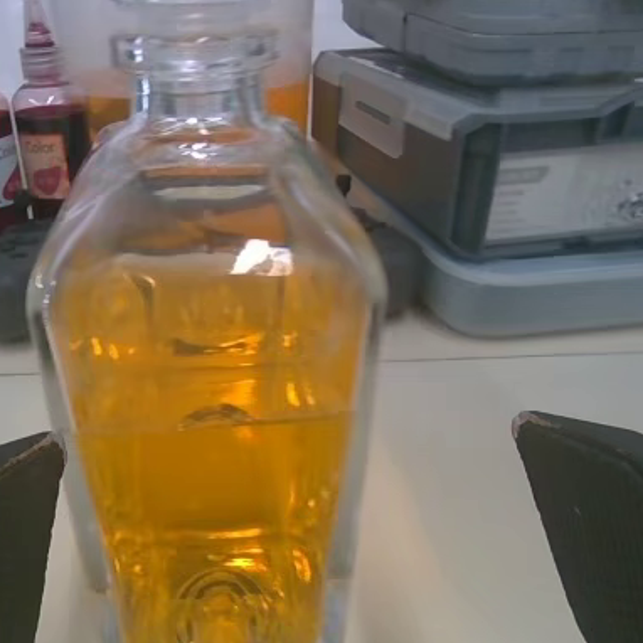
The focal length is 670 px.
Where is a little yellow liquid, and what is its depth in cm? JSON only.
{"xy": [214, 379], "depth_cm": 10.9}
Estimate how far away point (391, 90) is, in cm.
33.3
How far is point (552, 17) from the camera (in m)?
0.29
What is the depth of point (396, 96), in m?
0.33
